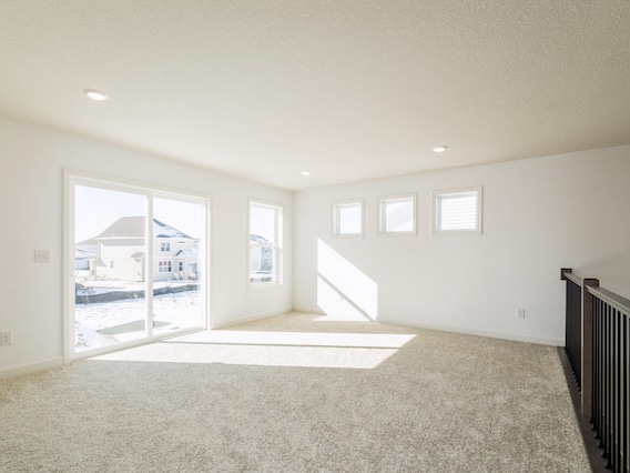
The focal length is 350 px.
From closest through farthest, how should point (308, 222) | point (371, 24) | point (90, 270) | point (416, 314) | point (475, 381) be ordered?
1. point (371, 24)
2. point (475, 381)
3. point (90, 270)
4. point (416, 314)
5. point (308, 222)

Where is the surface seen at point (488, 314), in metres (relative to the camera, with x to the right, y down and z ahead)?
(2.38, 1.08, 4.98)

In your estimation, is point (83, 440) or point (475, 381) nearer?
point (83, 440)

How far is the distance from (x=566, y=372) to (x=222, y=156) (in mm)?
4347

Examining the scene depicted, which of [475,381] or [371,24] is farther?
[475,381]

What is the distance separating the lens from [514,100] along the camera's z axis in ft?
9.49

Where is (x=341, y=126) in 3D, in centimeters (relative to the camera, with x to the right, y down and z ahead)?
(25, -108, 348)

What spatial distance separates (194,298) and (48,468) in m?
3.29

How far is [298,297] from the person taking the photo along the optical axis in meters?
6.86

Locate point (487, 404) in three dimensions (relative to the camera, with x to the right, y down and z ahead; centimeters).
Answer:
(131, 128, 275)

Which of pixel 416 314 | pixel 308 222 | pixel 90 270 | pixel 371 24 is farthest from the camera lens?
pixel 308 222

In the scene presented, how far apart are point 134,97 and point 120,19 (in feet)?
3.30

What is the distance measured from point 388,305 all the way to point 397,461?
153 inches

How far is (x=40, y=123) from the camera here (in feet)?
11.0

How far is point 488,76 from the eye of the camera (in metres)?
2.50

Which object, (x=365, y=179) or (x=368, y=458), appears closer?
(x=368, y=458)

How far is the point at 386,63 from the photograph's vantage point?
2340 millimetres

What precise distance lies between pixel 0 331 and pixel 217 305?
2.62 m

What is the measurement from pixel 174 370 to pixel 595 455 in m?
3.25

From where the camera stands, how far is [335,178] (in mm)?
5867

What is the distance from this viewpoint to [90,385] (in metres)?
3.00

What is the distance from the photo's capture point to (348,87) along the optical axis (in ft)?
8.73

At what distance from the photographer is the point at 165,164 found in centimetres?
462
